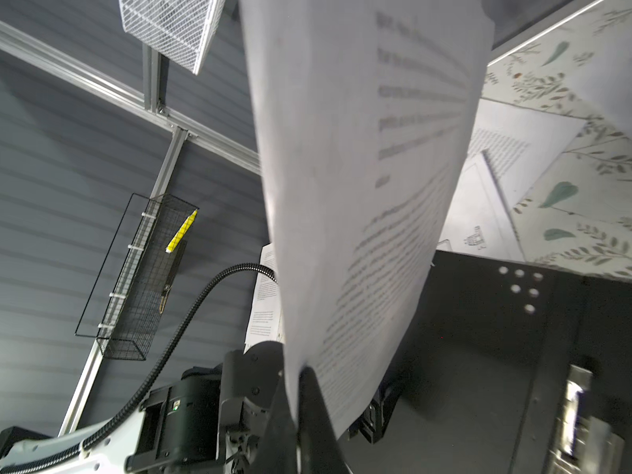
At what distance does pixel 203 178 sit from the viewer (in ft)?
2.70

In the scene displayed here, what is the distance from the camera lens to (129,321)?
68.5cm

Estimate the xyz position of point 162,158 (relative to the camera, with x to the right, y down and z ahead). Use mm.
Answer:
(-458, -217, 759)

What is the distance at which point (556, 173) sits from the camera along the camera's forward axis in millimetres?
284

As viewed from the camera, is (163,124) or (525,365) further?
(163,124)

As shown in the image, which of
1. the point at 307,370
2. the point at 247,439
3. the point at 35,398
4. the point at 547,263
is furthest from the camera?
the point at 35,398

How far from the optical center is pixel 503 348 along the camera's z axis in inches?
10.80

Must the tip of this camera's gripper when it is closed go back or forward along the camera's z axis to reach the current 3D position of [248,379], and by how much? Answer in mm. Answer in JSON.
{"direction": "forward", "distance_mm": 133}

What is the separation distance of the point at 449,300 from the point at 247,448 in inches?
10.45

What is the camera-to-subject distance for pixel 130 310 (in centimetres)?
68.8

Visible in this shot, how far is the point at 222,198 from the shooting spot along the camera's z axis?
33.53 inches

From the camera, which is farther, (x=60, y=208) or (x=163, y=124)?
(x=163, y=124)

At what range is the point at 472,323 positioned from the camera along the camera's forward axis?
30.4cm

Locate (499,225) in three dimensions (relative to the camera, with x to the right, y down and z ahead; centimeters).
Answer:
(20.6, -1.3, 31.4)

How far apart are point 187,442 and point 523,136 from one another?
1.516ft

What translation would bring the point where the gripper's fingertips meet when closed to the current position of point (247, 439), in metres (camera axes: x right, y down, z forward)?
(-0.057, 0.126, 0.149)

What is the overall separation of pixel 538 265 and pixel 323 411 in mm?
295

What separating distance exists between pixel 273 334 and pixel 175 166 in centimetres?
54.9

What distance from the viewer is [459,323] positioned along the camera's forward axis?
0.32 m

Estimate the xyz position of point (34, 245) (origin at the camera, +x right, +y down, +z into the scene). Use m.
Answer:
(-0.684, 0.020, 0.601)

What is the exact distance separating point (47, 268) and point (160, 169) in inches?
13.98

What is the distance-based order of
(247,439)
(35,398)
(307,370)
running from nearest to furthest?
1. (307,370)
2. (247,439)
3. (35,398)

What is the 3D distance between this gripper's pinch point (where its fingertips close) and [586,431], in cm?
26.0

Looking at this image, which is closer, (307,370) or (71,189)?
(307,370)

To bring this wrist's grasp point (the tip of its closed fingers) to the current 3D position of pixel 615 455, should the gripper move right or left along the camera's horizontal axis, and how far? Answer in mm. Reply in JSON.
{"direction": "right", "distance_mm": 217}

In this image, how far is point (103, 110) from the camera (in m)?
0.69

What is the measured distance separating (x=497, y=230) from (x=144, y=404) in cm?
42.4
